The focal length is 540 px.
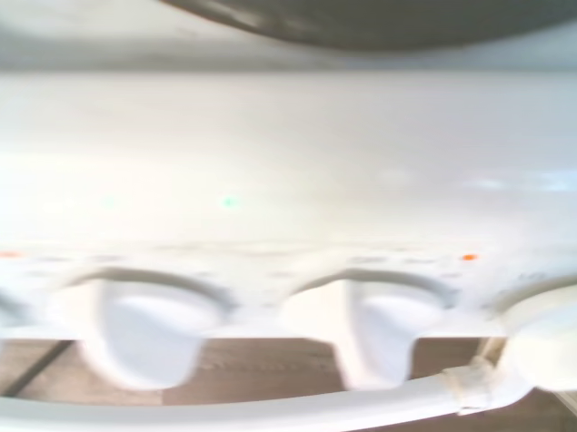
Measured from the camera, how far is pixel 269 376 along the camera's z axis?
1032 millimetres

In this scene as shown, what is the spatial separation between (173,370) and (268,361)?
89.2cm

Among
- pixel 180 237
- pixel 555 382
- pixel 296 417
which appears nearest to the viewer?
pixel 180 237

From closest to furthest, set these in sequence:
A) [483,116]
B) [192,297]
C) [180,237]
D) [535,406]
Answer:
[483,116]
[180,237]
[192,297]
[535,406]

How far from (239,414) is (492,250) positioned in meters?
0.17

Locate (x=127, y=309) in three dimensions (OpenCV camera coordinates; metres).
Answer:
(-0.044, 0.026, 0.152)

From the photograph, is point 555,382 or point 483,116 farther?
point 555,382

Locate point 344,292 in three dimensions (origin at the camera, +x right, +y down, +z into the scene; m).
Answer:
(0.015, 0.021, 0.146)

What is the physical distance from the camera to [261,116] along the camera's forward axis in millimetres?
110

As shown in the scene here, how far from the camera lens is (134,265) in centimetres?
14.9

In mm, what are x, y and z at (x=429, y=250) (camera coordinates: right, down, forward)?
(36, 9, 138)

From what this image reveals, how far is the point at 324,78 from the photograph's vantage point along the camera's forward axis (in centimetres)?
11.1

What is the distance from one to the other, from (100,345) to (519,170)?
0.370 feet

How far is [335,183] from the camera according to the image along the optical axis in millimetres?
117

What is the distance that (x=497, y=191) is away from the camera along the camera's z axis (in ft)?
0.39

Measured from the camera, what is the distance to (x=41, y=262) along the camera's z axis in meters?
0.15

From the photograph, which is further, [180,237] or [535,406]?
[535,406]

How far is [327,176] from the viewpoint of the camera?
0.12 m

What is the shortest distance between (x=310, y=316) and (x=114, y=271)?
5.6 cm

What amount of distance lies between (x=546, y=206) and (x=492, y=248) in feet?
0.06

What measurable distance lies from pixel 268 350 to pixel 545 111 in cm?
96.8

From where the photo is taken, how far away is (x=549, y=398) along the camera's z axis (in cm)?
104.4

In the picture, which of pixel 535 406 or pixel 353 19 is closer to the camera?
pixel 353 19
